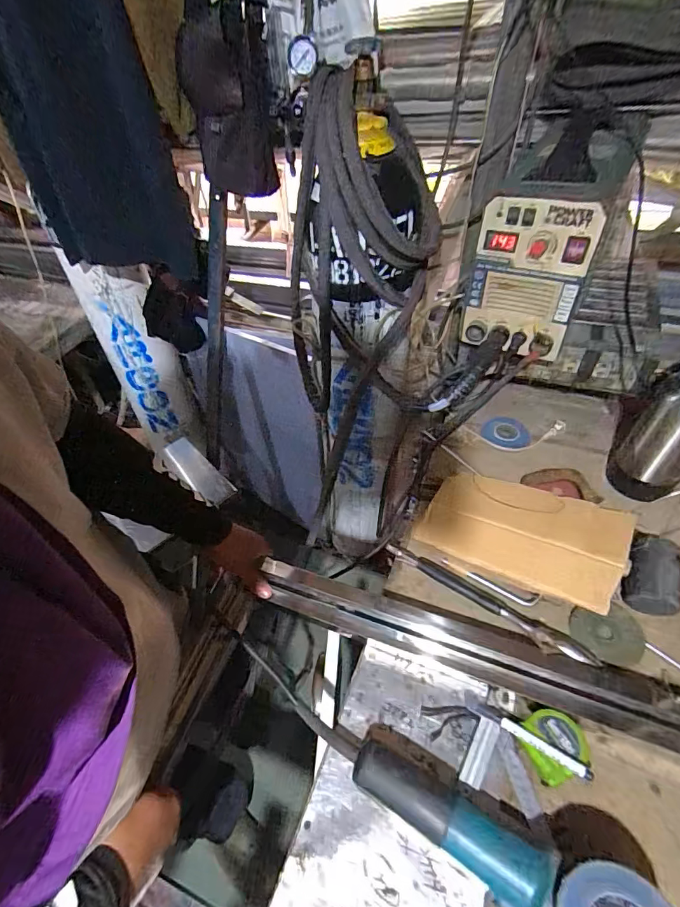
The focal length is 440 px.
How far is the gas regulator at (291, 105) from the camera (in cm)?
72.6
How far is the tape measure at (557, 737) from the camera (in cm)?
50.1
